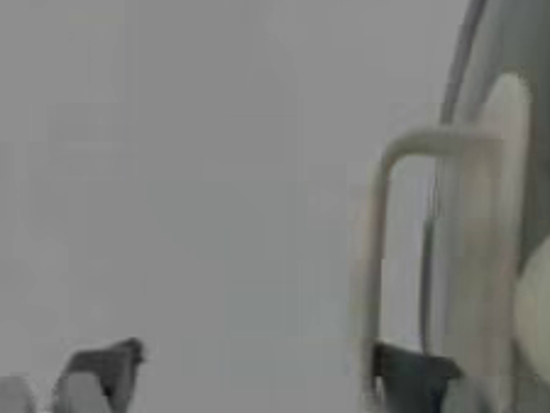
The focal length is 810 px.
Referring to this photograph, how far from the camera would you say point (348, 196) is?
56.0 cm

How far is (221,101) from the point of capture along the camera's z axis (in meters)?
0.56

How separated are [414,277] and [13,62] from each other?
12.36 inches

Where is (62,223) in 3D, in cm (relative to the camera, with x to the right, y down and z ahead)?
(-14.6, 1.1, 54.6)

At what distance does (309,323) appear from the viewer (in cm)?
55.5

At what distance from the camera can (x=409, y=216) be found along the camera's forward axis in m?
0.56

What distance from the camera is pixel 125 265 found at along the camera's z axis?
54.8cm

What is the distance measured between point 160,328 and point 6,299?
0.350 ft

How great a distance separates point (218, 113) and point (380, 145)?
0.374 feet

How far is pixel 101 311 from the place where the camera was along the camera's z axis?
546 mm

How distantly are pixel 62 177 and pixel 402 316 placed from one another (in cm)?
25.3

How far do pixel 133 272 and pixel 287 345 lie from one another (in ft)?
0.38

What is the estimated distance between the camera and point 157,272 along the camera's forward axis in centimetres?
54.9

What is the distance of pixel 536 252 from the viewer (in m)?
0.33

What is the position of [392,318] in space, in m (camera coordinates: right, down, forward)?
(0.080, 0.077, 0.568)

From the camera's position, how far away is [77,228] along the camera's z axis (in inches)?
21.51

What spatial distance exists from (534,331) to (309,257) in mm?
253

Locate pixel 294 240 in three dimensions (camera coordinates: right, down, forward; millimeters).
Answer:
(12, 23, 557)
